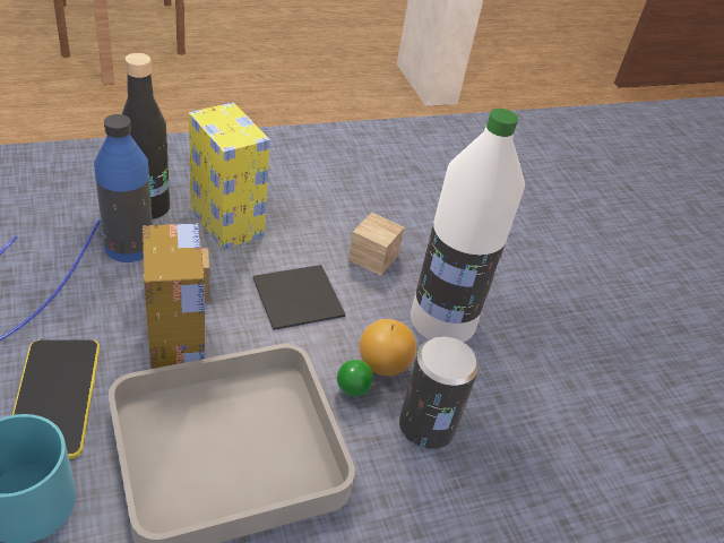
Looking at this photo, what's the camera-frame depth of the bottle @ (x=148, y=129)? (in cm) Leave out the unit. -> 98.4
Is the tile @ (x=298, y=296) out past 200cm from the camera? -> No.
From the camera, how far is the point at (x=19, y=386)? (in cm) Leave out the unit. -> 83.9
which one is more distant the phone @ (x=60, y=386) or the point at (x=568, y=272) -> point at (x=568, y=272)
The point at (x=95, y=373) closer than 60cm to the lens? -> No.
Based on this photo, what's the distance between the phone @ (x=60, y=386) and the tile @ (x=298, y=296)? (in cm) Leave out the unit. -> 30.7
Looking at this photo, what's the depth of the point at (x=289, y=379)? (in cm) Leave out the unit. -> 90.0
